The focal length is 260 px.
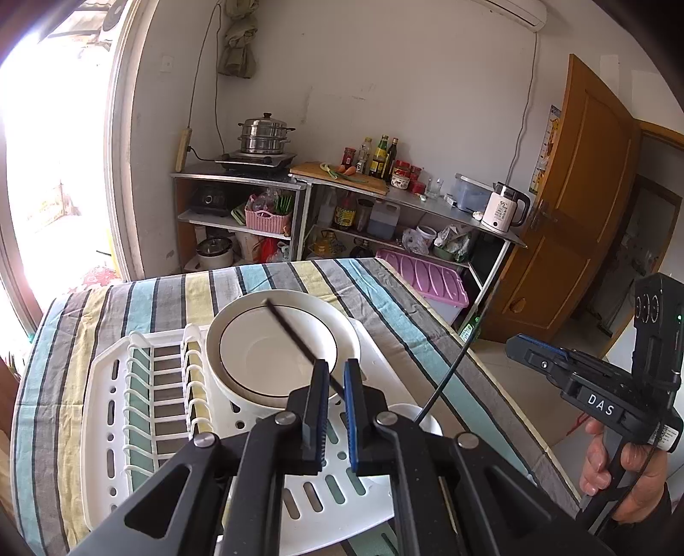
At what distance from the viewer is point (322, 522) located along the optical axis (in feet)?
0.572

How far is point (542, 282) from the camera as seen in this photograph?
127.6 cm

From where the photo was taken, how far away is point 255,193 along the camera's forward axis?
124.7 cm

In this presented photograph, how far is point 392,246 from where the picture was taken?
150.1 cm

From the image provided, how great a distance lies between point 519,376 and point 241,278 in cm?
174.1

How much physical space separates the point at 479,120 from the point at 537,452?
163.1 centimetres

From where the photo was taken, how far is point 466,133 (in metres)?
1.180

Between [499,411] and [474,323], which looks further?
[474,323]

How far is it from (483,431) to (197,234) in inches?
66.07

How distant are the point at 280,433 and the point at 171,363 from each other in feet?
0.930

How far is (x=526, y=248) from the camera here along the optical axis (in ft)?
3.821

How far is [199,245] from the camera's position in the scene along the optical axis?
4.633ft

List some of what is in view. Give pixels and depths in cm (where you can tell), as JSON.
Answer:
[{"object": "kettle", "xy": [505, 210], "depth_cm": 100.7}, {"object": "striped cloth", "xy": [384, 291], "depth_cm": 50.4}, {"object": "black chopstick", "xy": [290, 329], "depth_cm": 28.6}, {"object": "small white cup", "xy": [429, 425]}, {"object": "steamer pot", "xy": [263, 134], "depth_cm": 107.3}, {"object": "white dish rack", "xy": [141, 410], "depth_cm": 20.8}]

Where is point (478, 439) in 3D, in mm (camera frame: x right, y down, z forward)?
(43, 43, 64)

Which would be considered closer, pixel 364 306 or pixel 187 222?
pixel 364 306

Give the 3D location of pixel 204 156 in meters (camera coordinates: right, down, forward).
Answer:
(-0.797, -0.850, 1.248)

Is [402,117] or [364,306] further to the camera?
[402,117]

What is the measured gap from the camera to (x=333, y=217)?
1469 millimetres
